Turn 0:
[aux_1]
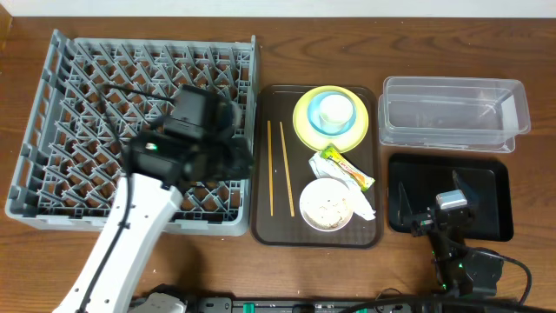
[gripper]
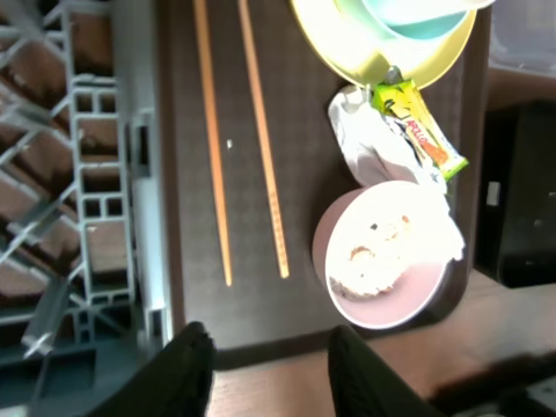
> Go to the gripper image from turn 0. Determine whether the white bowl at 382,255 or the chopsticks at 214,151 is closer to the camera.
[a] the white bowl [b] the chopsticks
[b] the chopsticks
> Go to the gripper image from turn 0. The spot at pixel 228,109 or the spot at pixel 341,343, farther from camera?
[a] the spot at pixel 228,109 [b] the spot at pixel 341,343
[a] the spot at pixel 228,109
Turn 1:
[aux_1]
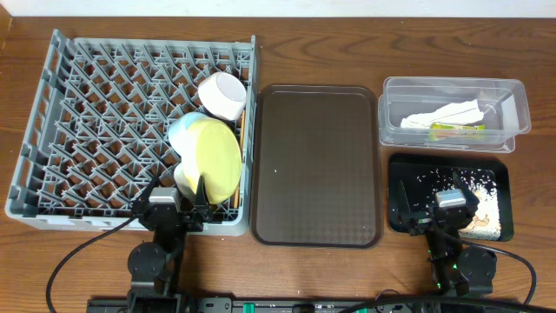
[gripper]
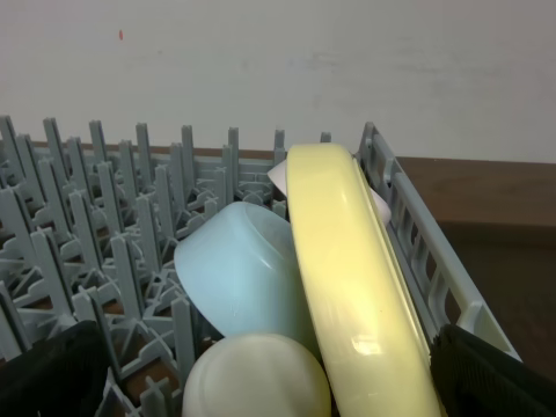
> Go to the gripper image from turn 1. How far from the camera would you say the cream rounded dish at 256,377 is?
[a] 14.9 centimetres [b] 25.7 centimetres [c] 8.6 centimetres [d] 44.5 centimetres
[a] 14.9 centimetres
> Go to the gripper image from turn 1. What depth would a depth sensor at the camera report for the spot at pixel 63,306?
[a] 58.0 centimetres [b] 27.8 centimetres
[b] 27.8 centimetres
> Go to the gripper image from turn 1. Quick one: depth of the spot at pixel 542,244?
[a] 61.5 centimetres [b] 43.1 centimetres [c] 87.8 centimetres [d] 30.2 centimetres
[b] 43.1 centimetres
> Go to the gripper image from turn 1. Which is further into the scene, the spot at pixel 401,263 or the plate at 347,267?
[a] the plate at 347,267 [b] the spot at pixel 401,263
[b] the spot at pixel 401,263
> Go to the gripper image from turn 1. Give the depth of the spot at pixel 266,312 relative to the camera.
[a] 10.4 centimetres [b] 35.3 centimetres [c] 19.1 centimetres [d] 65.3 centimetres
[c] 19.1 centimetres
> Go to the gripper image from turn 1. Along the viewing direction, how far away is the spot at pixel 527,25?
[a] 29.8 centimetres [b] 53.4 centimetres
[b] 53.4 centimetres
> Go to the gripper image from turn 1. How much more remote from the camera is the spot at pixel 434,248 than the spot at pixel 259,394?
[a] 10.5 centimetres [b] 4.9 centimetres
[a] 10.5 centimetres
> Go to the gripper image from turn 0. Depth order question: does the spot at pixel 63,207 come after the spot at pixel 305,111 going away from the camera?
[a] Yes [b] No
[b] No
